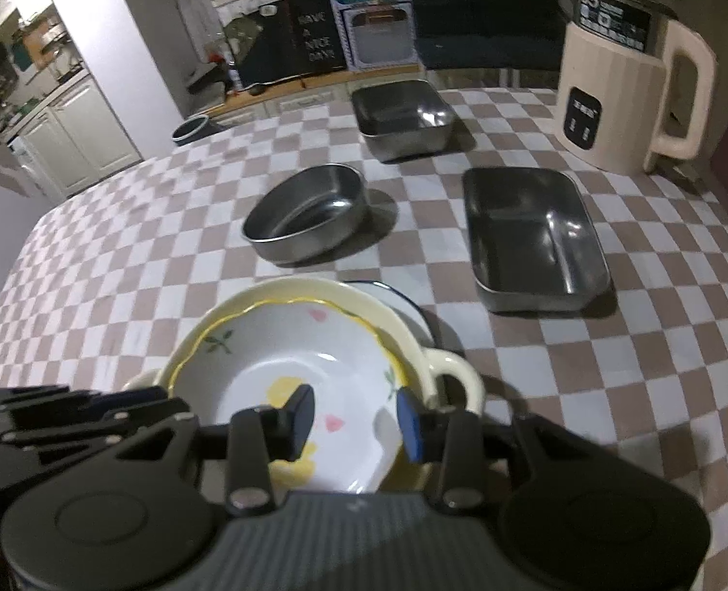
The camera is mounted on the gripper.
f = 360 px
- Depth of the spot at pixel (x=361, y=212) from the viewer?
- Maybe 30.8 cm.
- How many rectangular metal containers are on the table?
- Two.
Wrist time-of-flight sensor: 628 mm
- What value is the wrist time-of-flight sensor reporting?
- 628 mm.
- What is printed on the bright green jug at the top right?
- The jug there is beige rather than green, and it has a dark panel with light markings on its side.
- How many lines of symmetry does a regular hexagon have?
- A regular hexagon has six lines of symmetry.
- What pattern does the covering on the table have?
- It has a checked pattern of brownish and white squares.
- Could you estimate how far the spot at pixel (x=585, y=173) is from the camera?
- Close to 33.7 cm.
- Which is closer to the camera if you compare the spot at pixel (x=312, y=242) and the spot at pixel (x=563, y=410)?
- The nearer one is the spot at pixel (x=563, y=410).
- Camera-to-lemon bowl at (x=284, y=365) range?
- 23.4 cm from the camera.
